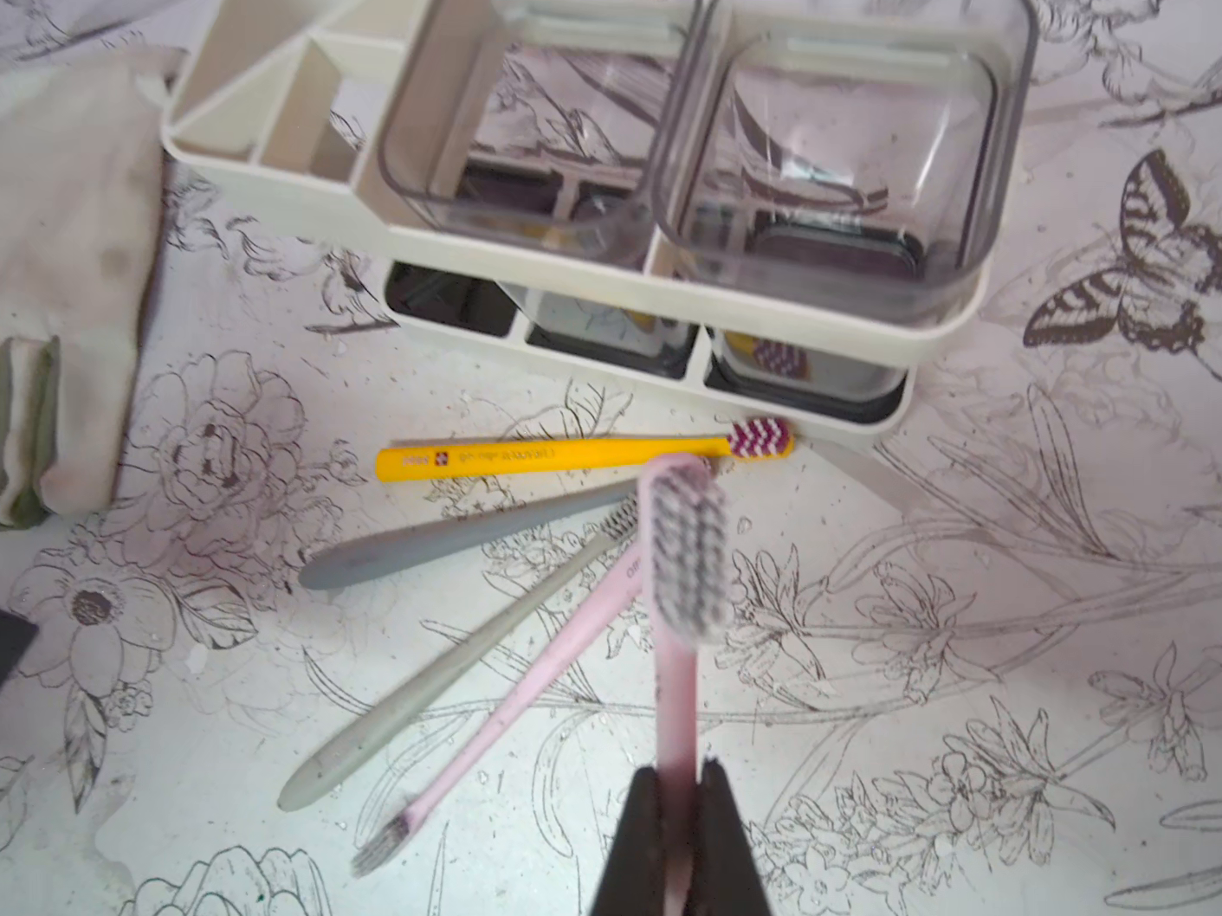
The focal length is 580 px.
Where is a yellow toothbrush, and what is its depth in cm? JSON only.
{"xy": [762, 441], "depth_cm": 22.0}
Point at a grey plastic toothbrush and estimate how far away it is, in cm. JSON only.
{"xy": [375, 556], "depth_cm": 25.2}
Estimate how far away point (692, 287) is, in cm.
14.7
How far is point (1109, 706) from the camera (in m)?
0.197
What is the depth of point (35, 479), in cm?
27.6
